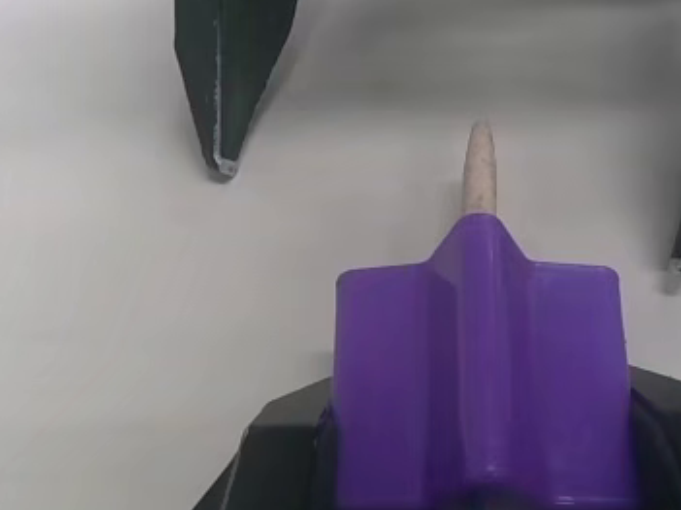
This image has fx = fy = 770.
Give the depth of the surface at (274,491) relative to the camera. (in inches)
It's about 2.6 in away.
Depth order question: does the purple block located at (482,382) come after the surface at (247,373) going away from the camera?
no
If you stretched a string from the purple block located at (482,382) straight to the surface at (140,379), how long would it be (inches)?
2.1 in or so.
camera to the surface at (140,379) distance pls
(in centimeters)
Somewhere near 10.8 cm.
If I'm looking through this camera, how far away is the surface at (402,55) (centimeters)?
14.2 cm or so.
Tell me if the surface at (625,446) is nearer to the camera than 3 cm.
no
